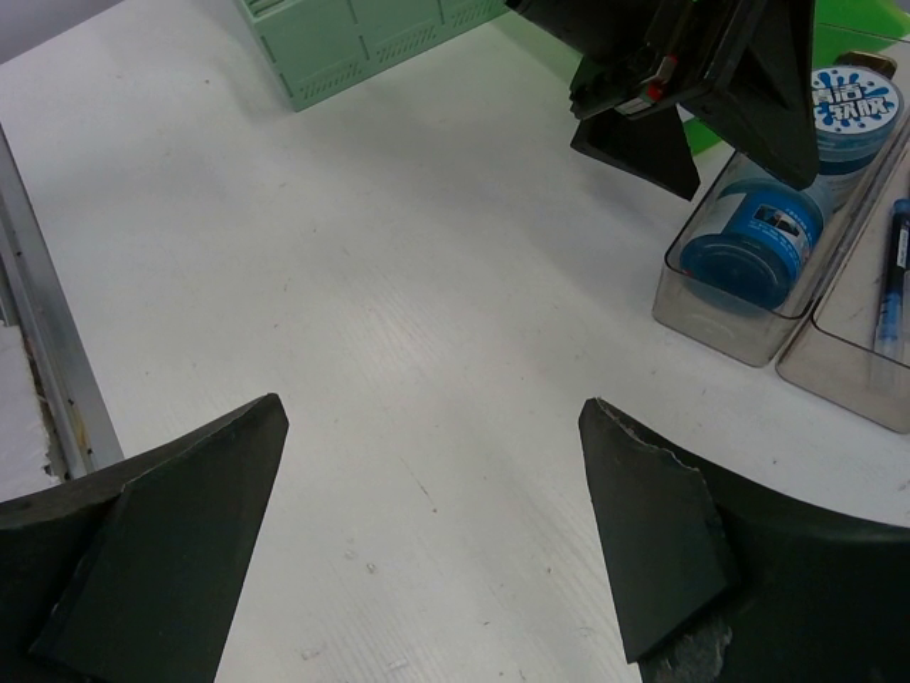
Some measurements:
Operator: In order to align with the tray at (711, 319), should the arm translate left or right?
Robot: right
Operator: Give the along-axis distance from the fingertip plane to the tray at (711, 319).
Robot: 13.9 cm
